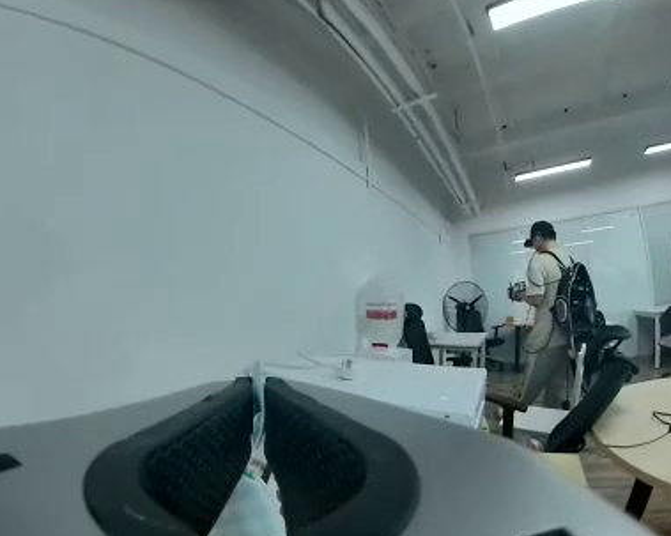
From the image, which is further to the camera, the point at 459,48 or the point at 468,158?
the point at 468,158

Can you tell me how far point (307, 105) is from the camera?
5.356ft

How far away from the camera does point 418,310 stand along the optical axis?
266.7cm

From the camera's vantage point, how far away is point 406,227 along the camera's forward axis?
2913mm

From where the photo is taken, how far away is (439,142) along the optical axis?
2814 mm

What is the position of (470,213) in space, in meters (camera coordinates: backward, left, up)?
(-4.616, -2.360, 0.904)

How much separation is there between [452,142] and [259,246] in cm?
277.1

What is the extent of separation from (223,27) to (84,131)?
1.078 metres

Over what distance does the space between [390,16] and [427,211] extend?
243.9 cm

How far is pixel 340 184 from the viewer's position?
1.861 meters

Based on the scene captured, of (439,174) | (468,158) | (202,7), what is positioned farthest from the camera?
(468,158)

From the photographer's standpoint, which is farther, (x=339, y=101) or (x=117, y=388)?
(x=339, y=101)

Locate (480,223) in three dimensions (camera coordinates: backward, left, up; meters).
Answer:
(-4.665, -2.573, 0.729)

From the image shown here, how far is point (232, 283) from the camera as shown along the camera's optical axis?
104.0cm

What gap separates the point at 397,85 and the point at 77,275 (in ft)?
7.815

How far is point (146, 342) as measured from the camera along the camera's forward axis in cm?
71.8

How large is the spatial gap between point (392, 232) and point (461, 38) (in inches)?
87.76

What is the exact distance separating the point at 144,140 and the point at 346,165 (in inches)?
58.32

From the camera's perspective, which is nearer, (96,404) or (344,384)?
(344,384)

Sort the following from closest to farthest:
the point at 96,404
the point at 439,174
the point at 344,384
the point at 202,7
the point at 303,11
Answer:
the point at 344,384, the point at 96,404, the point at 202,7, the point at 303,11, the point at 439,174

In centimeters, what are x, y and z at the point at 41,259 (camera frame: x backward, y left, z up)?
(-45.5, 79.5, 0.9)

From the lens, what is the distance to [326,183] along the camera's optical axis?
1713 millimetres

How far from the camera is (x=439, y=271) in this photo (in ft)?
13.094
